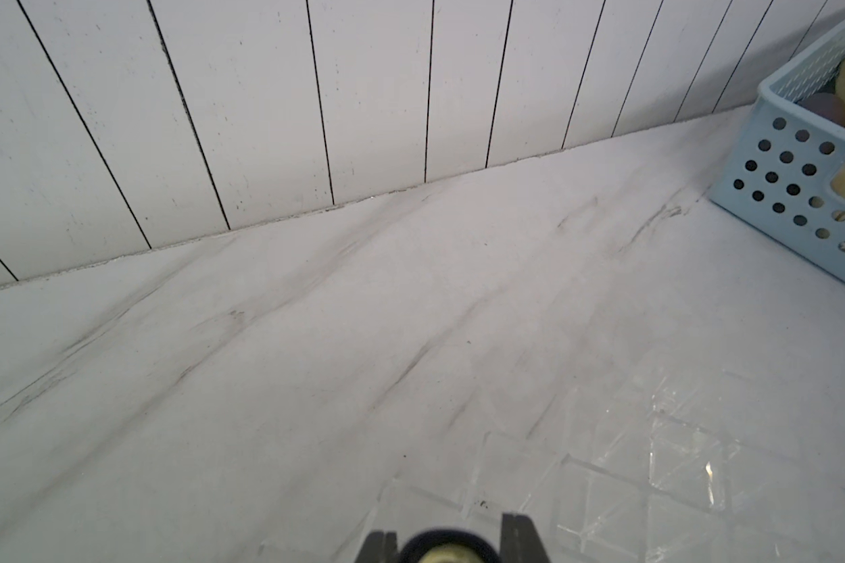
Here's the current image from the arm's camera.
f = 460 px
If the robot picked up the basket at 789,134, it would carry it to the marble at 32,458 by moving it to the left in the frame.
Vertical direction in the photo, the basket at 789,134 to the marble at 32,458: down.
